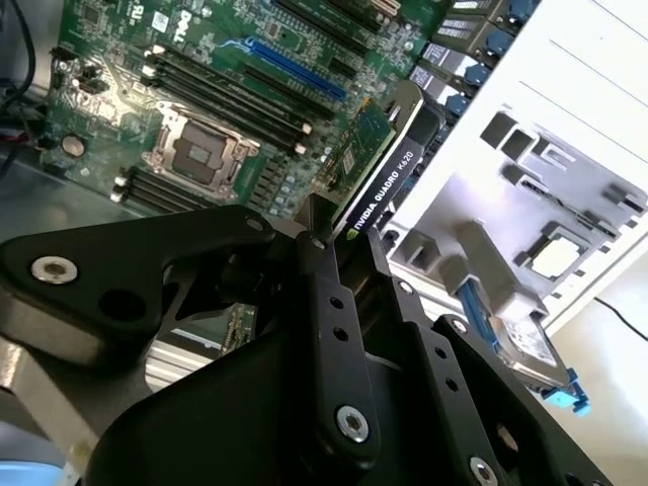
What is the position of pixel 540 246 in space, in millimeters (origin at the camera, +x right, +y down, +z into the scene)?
(255, 5, 468)

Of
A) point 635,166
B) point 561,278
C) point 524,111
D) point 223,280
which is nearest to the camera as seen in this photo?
point 223,280

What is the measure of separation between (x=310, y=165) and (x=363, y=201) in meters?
0.28

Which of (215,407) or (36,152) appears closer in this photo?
(215,407)

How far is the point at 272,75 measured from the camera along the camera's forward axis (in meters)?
0.36

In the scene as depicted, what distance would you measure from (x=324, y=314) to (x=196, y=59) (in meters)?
0.34

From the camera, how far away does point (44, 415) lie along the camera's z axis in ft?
0.20

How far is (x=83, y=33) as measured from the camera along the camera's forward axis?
344 mm

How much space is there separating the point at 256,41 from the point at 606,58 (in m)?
0.33

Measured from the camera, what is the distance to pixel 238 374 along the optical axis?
71mm

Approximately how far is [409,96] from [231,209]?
68 mm

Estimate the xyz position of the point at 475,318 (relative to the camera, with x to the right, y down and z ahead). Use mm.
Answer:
(157, 79, 410)

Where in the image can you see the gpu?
(394, 163)

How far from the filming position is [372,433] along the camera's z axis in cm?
6.2

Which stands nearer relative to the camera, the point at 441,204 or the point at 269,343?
the point at 269,343

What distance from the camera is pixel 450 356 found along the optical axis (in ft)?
0.30

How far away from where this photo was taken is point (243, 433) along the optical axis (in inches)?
2.41

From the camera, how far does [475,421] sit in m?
0.07
